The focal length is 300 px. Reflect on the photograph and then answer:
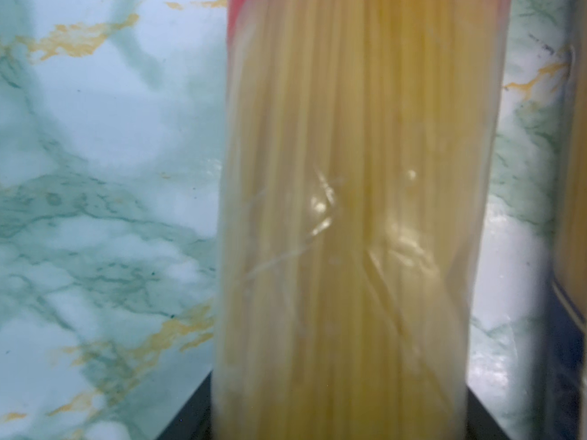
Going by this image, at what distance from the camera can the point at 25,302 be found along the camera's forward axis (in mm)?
116

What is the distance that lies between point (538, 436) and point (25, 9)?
0.712 feet

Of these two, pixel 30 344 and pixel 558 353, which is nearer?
pixel 558 353

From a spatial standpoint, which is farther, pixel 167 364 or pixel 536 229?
pixel 167 364

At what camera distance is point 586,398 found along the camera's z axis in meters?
0.076

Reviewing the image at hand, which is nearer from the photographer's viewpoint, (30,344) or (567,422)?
(567,422)

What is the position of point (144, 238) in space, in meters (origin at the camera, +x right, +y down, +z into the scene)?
(-0.049, 0.005, 0.108)

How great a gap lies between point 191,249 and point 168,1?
7.8cm

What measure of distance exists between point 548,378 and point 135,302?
0.440 ft

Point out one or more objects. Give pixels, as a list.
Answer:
- red-ended bag (357,214)

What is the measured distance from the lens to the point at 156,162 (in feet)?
0.345

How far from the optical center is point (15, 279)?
0.379 ft

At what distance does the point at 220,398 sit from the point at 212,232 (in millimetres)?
47

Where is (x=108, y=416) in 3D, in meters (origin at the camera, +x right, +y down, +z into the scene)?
(-0.060, 0.060, 0.116)

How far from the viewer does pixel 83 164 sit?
10.9 centimetres

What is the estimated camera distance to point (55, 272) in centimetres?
11.3

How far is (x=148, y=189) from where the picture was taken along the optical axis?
0.349 feet

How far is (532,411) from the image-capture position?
0.096m
